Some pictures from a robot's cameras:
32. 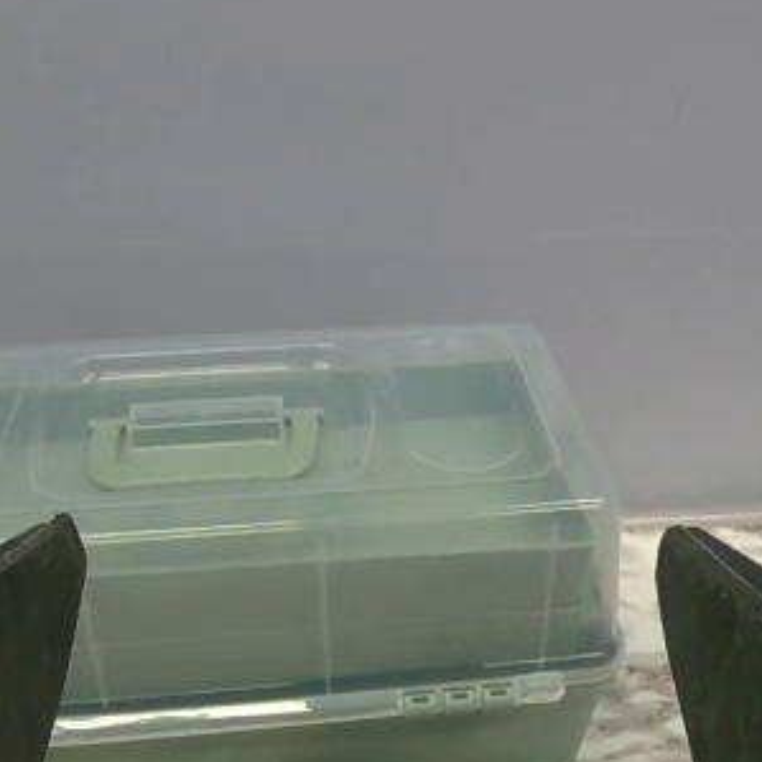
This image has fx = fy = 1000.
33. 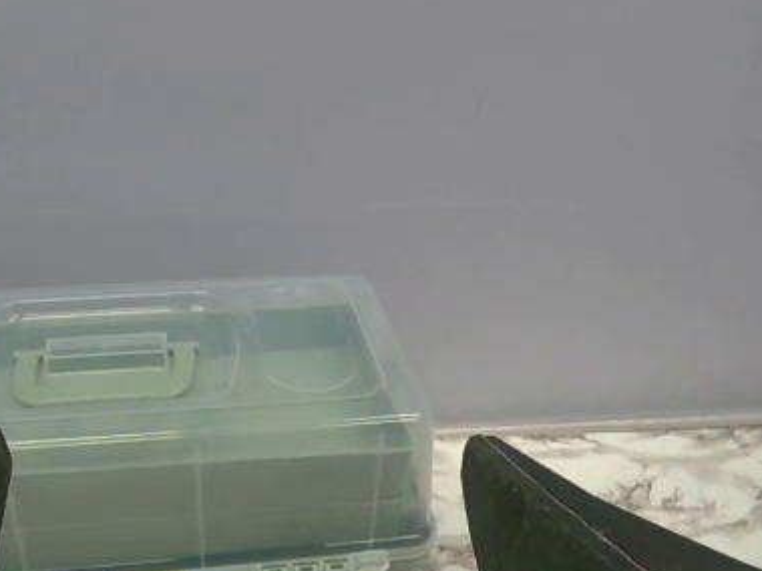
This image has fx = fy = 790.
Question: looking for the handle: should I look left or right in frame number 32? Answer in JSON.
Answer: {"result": "left"}

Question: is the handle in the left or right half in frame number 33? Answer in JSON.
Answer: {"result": "left"}

